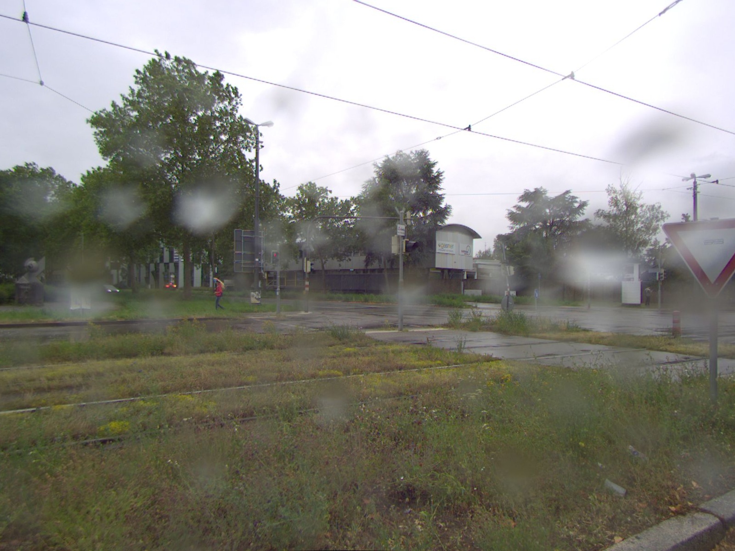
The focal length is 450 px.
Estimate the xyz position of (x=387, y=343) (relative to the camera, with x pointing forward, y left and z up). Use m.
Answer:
(10.40, -0.44, -1.50)

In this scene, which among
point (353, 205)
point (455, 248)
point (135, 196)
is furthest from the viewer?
point (455, 248)

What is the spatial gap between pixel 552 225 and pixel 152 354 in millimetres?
76758

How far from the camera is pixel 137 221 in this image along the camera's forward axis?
38.1 meters

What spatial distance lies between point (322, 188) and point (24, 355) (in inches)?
2017

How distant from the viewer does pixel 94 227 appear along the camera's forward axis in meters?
33.4

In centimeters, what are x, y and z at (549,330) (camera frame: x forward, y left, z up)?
(1389, -546, -159)

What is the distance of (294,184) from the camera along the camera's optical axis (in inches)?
2246

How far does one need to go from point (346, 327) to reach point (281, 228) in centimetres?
5565

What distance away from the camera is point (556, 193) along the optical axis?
76619mm

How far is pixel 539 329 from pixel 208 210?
23.7m

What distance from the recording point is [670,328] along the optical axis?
13.7 meters

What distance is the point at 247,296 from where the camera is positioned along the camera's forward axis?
1254 inches

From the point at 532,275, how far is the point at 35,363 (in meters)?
49.9

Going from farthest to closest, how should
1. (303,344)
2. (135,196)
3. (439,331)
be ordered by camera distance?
(135,196) → (439,331) → (303,344)

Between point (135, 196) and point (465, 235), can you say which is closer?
point (135, 196)

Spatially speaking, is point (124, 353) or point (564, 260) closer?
point (124, 353)

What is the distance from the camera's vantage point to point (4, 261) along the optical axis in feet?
141

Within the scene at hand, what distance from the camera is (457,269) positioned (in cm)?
6696

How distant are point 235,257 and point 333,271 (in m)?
44.5

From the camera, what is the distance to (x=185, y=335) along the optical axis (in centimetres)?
999

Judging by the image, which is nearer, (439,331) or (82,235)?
(439,331)

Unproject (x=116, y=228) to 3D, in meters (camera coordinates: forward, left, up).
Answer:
(31.95, 18.21, 3.26)
